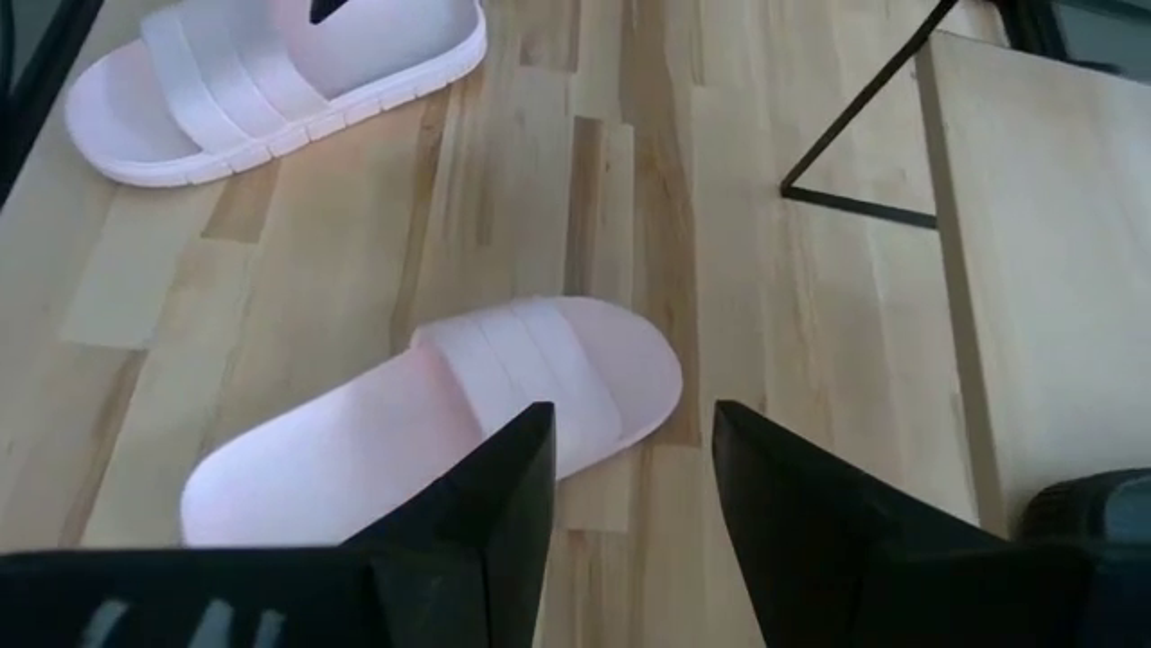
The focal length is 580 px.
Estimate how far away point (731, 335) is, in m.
0.374
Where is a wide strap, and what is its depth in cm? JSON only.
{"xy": [509, 348], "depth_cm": 28.3}
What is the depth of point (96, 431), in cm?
28.7
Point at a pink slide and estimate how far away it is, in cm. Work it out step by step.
Location: (313, 476)
Edge pixels: (184, 491), (671, 350)
Apparent span = sqrt((671 - 184)^2 + (491 - 350)^2) = 507 px
Real span: about 24.5 cm
Depth = focal length * real span / apparent span = 580 * 24.5 / 507 = 28.0 cm
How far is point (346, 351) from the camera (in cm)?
32.5
